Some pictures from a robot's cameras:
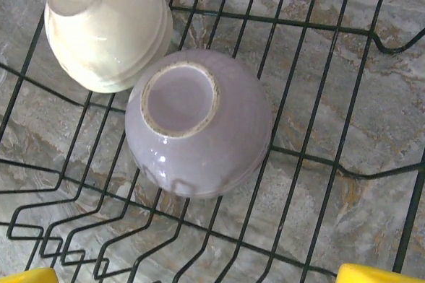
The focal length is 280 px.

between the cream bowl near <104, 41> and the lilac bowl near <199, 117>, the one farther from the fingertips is the cream bowl.
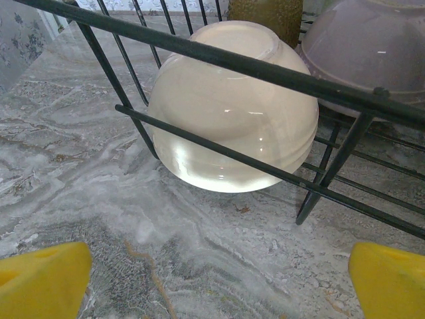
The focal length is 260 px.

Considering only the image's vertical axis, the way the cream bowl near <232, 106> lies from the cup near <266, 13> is down.
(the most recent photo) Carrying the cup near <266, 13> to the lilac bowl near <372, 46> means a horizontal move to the right in the frame.
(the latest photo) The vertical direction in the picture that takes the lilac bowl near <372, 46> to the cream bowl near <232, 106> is down.
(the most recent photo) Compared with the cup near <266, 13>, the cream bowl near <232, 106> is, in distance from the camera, closer.
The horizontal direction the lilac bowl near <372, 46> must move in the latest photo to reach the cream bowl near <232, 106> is left.
